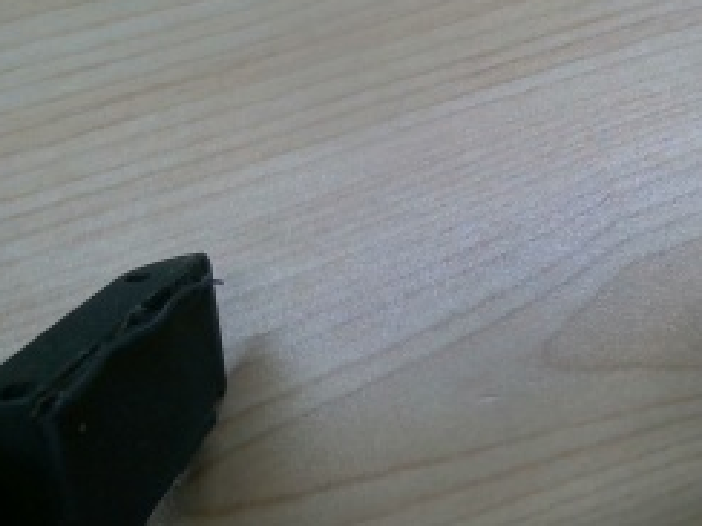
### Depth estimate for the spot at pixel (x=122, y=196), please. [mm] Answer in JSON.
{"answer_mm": 122}

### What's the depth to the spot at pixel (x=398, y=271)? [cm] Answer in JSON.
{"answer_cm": 10.7}

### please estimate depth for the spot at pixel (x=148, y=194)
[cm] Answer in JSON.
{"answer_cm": 12.1}

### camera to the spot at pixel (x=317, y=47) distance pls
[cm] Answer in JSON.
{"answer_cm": 13.2}

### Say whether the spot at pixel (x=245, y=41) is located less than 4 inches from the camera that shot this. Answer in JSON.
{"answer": false}

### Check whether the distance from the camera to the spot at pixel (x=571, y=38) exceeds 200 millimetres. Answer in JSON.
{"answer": false}

